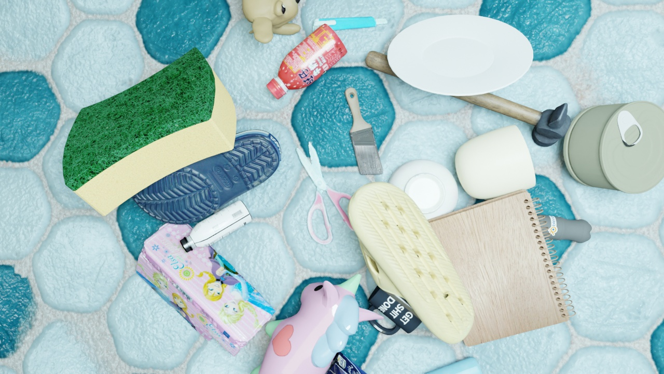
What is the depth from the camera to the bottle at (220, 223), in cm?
76.5
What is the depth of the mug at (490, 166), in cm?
72.1
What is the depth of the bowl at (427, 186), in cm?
74.0
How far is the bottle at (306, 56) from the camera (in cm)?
76.9
